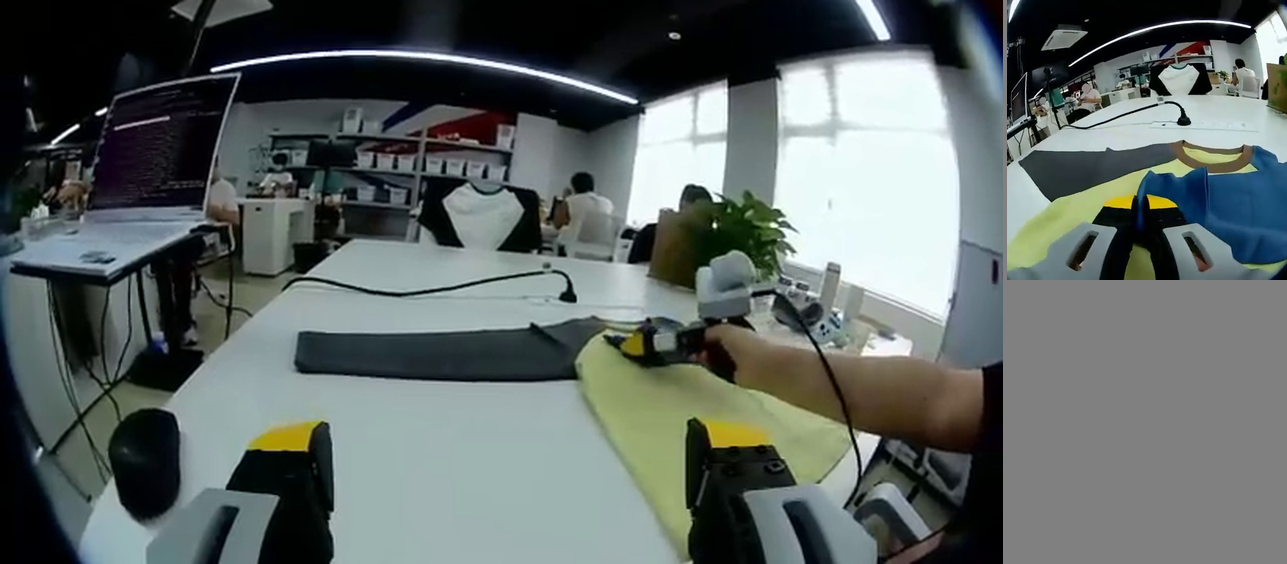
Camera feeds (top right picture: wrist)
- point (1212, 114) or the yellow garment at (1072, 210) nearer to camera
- Going with the yellow garment at (1072, 210).
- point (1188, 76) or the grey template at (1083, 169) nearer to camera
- Going with the grey template at (1083, 169).
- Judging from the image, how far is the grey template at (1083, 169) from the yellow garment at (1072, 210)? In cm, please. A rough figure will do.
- Just about 9 cm.
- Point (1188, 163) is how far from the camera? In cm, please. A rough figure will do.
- 17 cm from the camera.
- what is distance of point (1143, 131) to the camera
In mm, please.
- Roughly 302 mm.
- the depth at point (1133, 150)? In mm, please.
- 220 mm from the camera.
